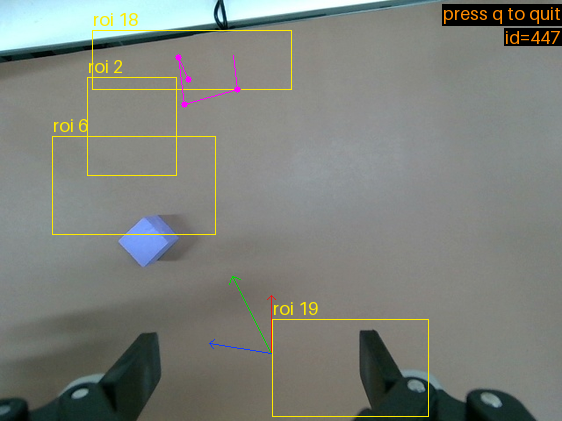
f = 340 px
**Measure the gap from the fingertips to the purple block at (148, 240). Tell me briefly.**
It measures 435 millimeters.

